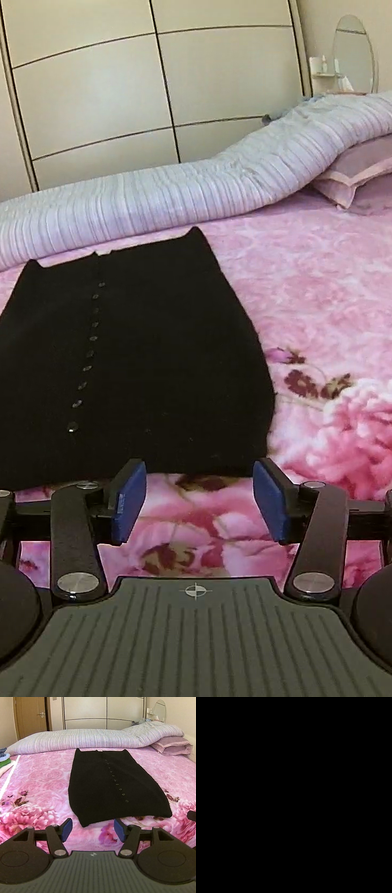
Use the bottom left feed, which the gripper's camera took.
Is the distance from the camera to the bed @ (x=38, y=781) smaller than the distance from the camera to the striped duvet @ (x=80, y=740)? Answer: Yes
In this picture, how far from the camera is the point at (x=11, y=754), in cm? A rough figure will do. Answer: 83 cm from the camera.
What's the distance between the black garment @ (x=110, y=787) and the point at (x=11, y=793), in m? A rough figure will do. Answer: Best guess: 0.46 m.
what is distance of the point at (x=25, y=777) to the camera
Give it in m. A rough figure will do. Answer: That's 0.54 m.
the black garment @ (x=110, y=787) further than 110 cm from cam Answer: No
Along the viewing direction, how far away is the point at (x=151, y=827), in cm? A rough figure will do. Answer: The camera is 31 cm from the point at (x=151, y=827).
